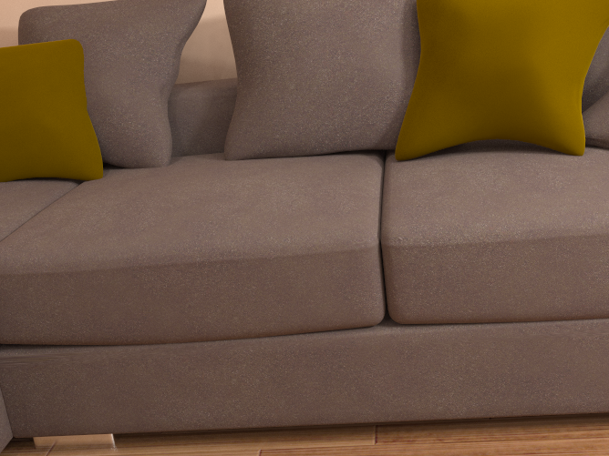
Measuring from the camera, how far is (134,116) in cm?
266

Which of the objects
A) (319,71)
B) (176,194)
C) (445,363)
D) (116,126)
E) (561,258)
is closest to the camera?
(561,258)

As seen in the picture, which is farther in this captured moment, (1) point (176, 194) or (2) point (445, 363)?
(1) point (176, 194)

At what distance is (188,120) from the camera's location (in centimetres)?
281

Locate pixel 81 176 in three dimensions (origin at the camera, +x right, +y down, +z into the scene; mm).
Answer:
(-722, -169, 2616)

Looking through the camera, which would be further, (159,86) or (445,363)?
(159,86)

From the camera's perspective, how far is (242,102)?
8.54 feet

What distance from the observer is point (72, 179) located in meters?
2.67

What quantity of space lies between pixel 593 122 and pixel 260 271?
0.98m

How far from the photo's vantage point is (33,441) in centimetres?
220

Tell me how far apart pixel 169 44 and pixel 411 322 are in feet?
4.56

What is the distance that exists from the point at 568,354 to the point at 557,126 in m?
0.60

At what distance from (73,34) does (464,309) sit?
171 cm

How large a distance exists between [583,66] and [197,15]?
1.33 meters

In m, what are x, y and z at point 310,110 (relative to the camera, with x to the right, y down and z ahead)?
(0.02, -0.36, 2.47)

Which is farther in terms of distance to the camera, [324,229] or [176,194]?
[176,194]

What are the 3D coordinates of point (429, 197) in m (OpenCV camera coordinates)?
(0.31, -0.08, 1.99)

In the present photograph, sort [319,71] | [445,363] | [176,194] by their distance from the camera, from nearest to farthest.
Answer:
1. [445,363]
2. [176,194]
3. [319,71]

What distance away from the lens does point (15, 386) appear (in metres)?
2.07

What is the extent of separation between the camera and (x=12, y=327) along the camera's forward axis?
2006 mm

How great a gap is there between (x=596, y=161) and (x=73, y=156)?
1.59 metres

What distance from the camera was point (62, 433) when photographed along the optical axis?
2.10 m

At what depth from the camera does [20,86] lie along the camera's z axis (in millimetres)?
2604
